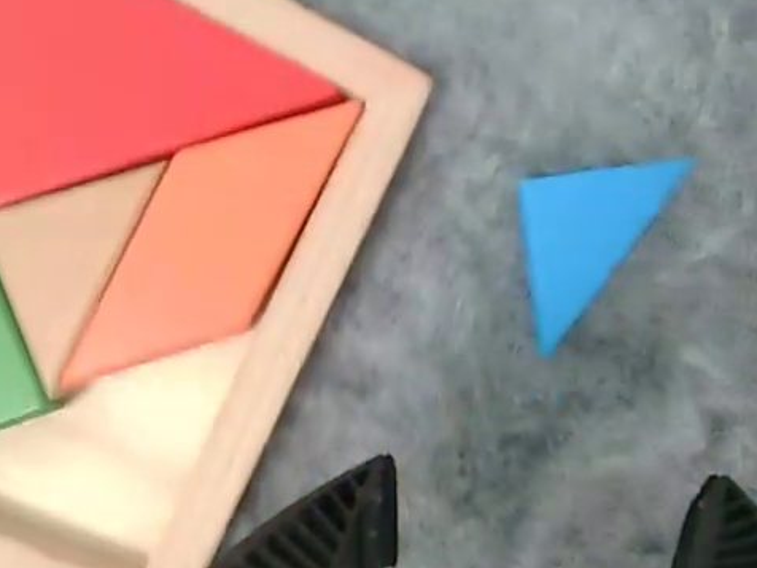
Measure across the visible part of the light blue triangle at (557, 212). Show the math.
Physical span ≈ 2.5 cm
Edges: (522, 185), (621, 260)
Span in the image = √((621 - 522)² + (260 - 185)²) = 124 px
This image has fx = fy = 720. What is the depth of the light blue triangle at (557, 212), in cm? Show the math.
Depth = focal length · physical span / span in the image = 720 · 2.5 / 124 = 14.5 cm
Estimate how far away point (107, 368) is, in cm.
13.4
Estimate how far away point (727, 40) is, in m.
0.146
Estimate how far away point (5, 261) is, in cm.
13.2
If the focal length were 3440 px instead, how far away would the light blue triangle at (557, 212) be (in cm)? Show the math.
Depth = focal length · physical span / span in the image = 3440 · 2.5 / 124 = 69.4 cm
